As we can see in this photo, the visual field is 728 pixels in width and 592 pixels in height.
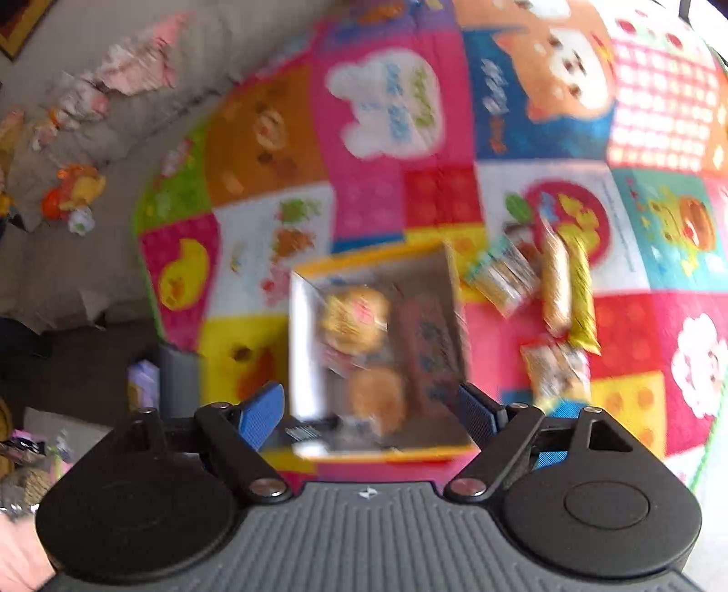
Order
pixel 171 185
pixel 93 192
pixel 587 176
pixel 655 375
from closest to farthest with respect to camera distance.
1. pixel 655 375
2. pixel 587 176
3. pixel 171 185
4. pixel 93 192

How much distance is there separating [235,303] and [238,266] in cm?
6.1

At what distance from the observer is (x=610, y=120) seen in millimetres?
311

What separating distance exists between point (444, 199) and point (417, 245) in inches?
5.40

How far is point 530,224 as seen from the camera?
365 millimetres

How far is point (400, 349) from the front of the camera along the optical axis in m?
0.33

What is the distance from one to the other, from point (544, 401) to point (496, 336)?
0.09 m

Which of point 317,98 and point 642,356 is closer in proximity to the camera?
point 642,356

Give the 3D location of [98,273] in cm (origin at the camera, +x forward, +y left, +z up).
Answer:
(80.0, 83.8, 9.8)

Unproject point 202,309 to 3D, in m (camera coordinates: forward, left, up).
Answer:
(0.477, 0.255, -0.006)

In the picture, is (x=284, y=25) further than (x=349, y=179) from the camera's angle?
Yes

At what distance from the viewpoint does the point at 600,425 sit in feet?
0.24

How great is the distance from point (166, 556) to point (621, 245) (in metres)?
0.46

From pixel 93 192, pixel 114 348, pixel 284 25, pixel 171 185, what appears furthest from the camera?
pixel 114 348

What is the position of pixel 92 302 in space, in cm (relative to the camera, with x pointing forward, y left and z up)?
(87.0, 94.0, 1.0)

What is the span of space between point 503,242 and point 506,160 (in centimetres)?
12.7

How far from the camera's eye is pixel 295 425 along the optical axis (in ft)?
0.77

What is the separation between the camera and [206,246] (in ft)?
1.71

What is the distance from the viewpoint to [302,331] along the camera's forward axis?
33.2 cm

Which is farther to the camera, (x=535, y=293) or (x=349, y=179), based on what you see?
(x=349, y=179)

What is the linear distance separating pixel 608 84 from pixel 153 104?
4.156ft

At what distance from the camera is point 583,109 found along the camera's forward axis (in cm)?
31.2

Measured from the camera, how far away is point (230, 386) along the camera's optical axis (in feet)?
1.32
